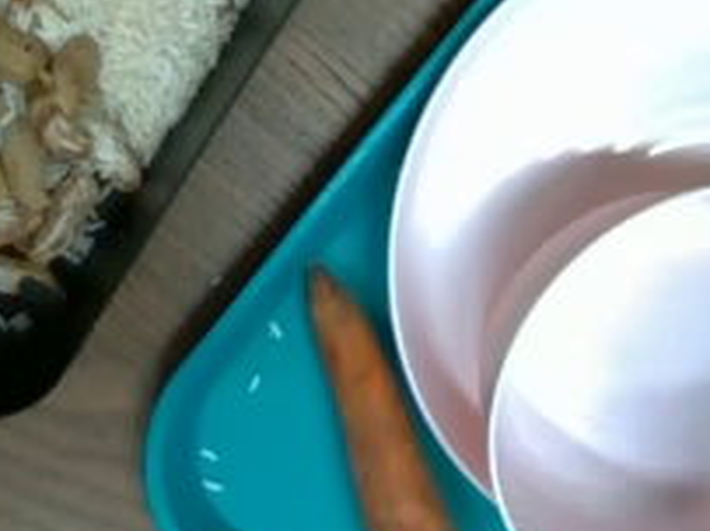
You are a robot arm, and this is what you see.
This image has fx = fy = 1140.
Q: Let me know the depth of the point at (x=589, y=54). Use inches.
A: The camera is 12.6 in from the point at (x=589, y=54).
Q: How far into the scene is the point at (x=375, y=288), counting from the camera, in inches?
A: Somewhere near 13.1 in.
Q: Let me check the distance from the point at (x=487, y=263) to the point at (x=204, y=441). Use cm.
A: The distance is about 9.5 cm.
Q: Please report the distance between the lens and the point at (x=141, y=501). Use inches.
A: Maybe 13.2 in.
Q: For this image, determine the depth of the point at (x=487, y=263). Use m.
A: Depth: 0.327 m.
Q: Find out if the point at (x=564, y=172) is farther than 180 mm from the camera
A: Yes
